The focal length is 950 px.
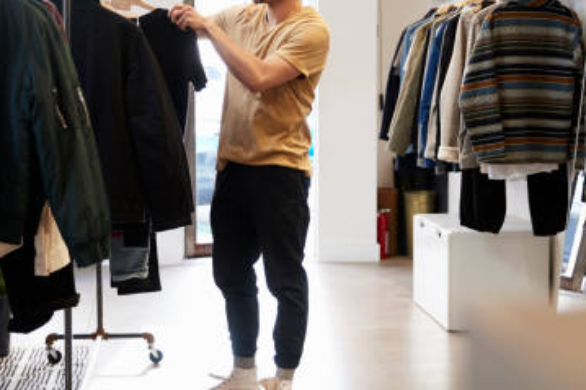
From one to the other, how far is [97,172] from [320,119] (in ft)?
13.1

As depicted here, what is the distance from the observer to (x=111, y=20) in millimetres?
2900

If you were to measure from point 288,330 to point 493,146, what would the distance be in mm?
1248

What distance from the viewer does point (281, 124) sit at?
3.15m

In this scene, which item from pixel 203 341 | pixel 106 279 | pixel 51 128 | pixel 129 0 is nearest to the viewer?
pixel 51 128

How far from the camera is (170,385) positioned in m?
3.64

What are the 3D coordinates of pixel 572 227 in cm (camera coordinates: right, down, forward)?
(123, 14, 414)

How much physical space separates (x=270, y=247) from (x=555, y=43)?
5.32ft

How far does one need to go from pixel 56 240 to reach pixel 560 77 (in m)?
2.28

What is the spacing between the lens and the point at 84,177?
96.0 inches

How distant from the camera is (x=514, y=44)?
12.8 feet

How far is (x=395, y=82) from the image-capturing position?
203 inches

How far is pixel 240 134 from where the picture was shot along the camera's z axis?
3.15m

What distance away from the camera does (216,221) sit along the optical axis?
3.27 metres

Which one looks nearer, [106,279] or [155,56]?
[155,56]

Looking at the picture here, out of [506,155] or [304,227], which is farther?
[506,155]

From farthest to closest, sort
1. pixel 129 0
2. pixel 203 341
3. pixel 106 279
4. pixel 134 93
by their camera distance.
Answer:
1. pixel 106 279
2. pixel 203 341
3. pixel 129 0
4. pixel 134 93

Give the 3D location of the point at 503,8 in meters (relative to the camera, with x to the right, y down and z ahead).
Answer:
(0.88, -0.77, 3.91)

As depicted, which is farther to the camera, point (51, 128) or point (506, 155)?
point (506, 155)

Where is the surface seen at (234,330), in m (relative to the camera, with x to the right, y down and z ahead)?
(-0.21, 0.48, 3.38)

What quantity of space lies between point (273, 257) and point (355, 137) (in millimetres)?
3392

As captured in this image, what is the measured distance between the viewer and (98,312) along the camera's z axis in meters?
4.06

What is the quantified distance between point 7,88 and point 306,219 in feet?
3.89
